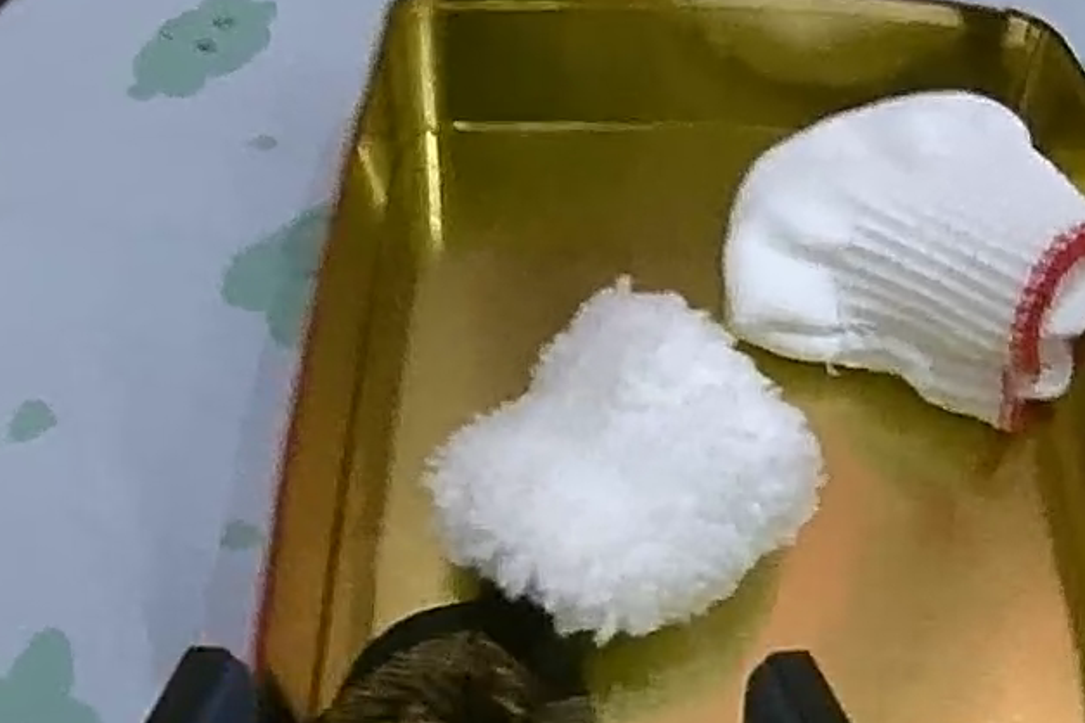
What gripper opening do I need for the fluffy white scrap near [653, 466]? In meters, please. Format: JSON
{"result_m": 0.053}
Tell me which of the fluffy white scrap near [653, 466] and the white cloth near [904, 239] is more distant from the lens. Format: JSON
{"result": "white cloth"}
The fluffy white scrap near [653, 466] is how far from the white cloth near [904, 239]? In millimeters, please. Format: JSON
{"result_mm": 88}
